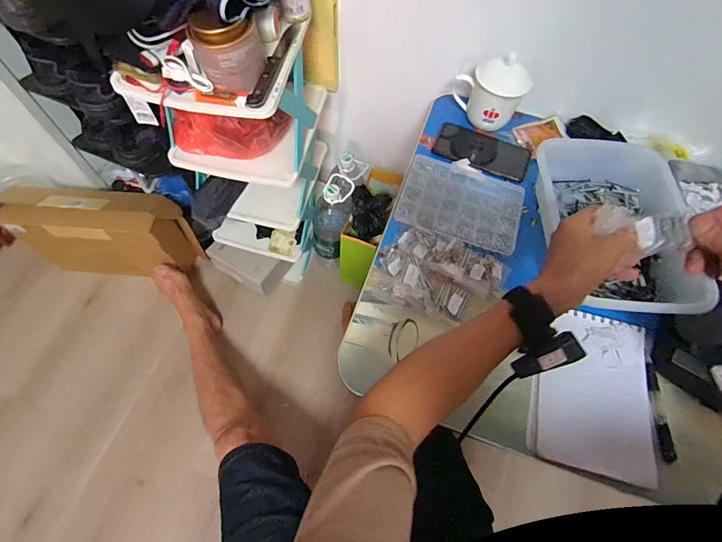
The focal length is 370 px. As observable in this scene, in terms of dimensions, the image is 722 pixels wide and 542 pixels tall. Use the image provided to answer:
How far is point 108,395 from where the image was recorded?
93.9cm

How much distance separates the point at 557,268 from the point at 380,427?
23.0 centimetres

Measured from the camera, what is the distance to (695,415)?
0.481 meters

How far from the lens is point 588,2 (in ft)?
1.842

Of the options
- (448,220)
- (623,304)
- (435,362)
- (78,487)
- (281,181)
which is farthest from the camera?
(78,487)

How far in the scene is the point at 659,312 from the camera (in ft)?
1.578

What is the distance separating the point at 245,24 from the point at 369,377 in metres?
0.539

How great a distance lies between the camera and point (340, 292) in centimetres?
112.5

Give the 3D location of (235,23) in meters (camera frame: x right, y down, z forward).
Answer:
(-0.186, -0.365, 0.550)

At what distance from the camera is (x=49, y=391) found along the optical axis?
36.72 inches

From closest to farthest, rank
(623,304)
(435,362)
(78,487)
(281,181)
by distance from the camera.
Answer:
(435,362) < (623,304) < (281,181) < (78,487)

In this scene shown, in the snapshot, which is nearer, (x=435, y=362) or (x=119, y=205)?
(x=435, y=362)

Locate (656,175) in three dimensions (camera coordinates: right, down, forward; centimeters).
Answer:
(46.9, -15.1, 59.2)

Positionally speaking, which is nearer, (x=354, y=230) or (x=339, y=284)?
(x=354, y=230)

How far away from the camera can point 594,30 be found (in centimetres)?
58.0

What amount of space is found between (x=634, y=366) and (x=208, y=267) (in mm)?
1015

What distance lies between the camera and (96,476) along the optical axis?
0.853 meters

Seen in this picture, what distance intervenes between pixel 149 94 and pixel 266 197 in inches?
12.42

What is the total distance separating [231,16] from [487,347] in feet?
1.889

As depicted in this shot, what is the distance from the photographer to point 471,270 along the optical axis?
0.545 meters

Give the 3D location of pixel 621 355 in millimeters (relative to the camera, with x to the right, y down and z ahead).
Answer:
(356, 116, 509)

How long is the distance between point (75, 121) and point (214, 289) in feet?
1.642

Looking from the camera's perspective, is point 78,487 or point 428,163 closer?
point 428,163
